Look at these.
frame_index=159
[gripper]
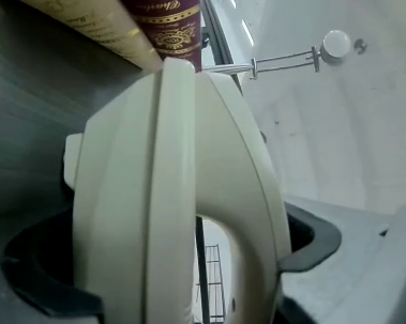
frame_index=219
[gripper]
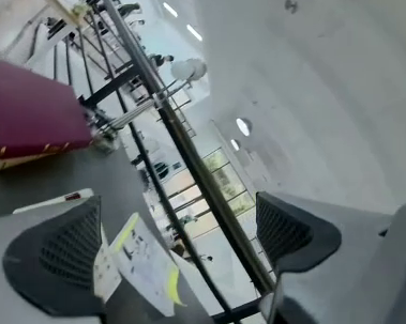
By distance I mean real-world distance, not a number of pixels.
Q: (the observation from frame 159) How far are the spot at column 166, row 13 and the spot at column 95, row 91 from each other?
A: 0.093 m.
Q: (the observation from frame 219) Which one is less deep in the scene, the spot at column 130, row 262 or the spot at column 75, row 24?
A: The spot at column 130, row 262.
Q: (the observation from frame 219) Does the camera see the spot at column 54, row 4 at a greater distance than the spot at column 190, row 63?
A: Yes.
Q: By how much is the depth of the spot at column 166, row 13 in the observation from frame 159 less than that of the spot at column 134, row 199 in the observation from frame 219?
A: 0.495 m.
